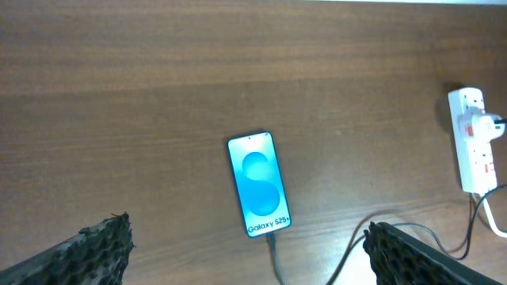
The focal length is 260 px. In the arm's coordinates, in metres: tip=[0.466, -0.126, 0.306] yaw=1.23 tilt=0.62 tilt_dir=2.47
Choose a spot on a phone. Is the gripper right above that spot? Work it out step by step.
Phone: at (252, 153)
Going straight down, the gripper lands at: (206, 189)
Offset right in the image ≈ 0.070 m
Offset up in the image ≈ 0.058 m
Image right, in the arm's axes = (cos(yaw), sin(yaw)) = (cos(1.23), sin(1.23)) = (0.334, 0.942)
Image up, in the arm's axes = (-sin(yaw), cos(yaw)) = (-0.942, 0.334)
Move = offset right × image right + offset up × image up = 0.070 × (0.334, 0.942) + 0.058 × (-0.942, 0.334) = (-0.031, 0.085) m
New position = tip + move = (0.466, -0.126) + (-0.031, 0.085) = (0.435, -0.041) m
Length of the move = √((-0.031)² + 0.085²) = 0.090 m
Lined up (within 0.02 m)? 0.090 ≥ 0.02, so no
